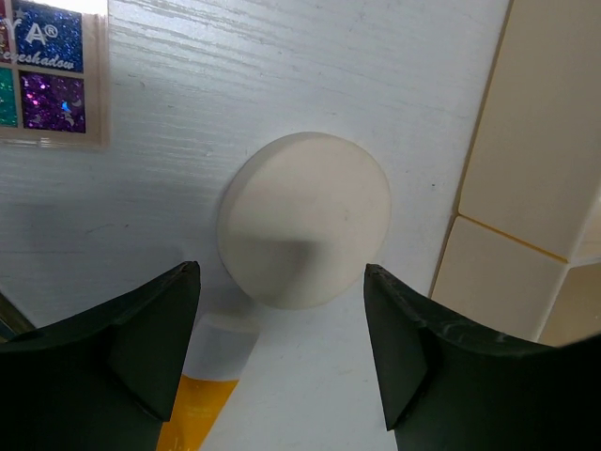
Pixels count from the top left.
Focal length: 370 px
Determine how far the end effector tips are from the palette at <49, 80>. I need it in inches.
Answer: 4.0 inches
